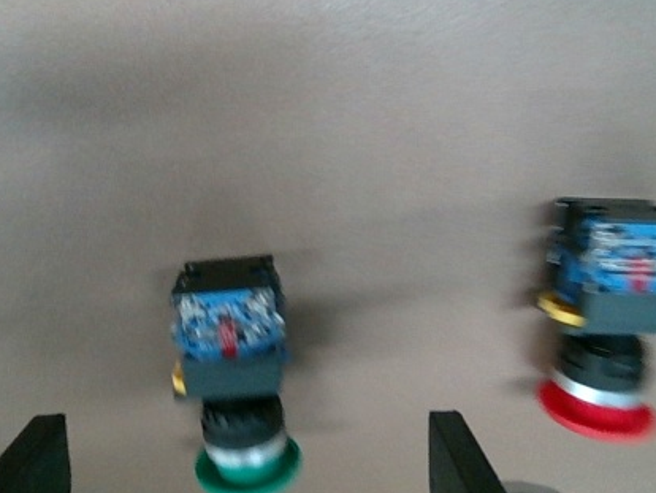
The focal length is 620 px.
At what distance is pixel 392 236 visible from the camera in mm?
218

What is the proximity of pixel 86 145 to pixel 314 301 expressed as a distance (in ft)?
0.318

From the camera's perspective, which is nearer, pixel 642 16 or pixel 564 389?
pixel 642 16

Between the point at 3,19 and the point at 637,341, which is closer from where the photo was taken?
the point at 3,19

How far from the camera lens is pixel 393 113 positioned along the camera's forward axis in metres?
0.202

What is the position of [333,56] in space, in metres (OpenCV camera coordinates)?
(0.002, -0.061, 0.194)

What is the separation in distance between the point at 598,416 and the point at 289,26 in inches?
6.54

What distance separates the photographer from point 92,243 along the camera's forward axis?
0.212 metres

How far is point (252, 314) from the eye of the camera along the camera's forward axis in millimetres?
195

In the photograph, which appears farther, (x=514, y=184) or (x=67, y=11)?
(x=514, y=184)

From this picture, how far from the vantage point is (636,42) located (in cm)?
19.9

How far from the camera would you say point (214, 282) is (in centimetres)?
20.0

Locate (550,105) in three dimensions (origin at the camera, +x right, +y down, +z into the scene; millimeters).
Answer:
(73, -47, 205)

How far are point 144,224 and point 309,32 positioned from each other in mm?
86

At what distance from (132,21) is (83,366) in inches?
5.07

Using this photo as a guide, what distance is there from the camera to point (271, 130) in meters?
0.202

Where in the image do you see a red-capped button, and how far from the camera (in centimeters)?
(615,294), 20.0 centimeters

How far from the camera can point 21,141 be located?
197mm
